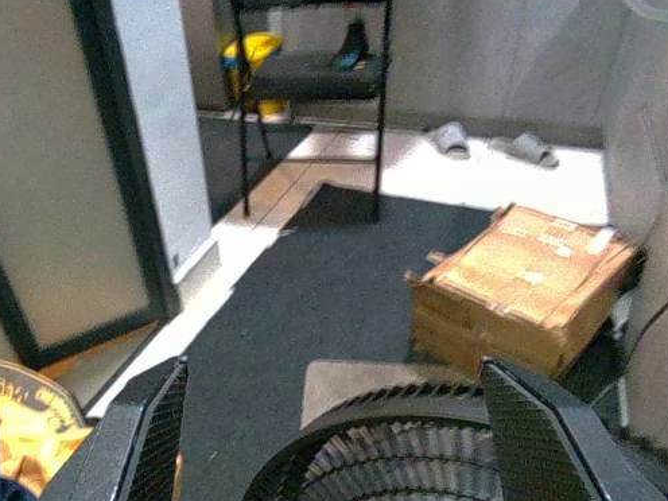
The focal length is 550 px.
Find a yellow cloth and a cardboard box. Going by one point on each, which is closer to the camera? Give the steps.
Yellow cloth: at (42, 427), depth ~ 35.3 cm
Cardboard box: at (527, 292), depth ~ 95.9 cm
Comparison: 35.3 < 95.9
Answer: yellow cloth
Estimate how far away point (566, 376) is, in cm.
104.5
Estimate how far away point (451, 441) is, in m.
0.298
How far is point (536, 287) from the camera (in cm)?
96.5
